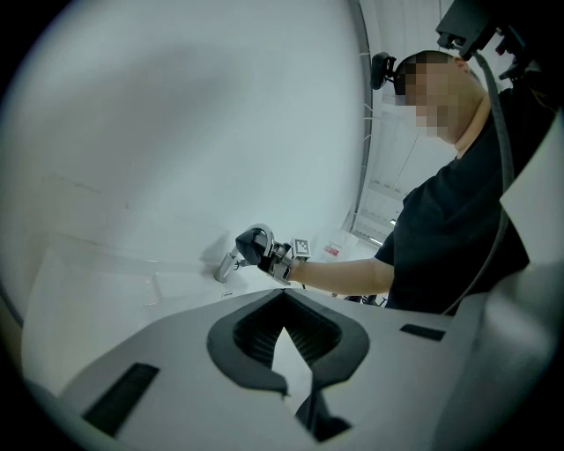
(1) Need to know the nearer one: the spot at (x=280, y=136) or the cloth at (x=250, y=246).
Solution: The cloth at (x=250, y=246)
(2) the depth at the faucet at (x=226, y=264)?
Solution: ~47.0 centimeters
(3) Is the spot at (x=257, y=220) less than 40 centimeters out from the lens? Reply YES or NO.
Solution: NO
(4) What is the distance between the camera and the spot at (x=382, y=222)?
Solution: ~404.5 centimeters
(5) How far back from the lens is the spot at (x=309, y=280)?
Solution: ~39.2 centimeters
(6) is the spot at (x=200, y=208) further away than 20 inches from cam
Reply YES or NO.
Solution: NO
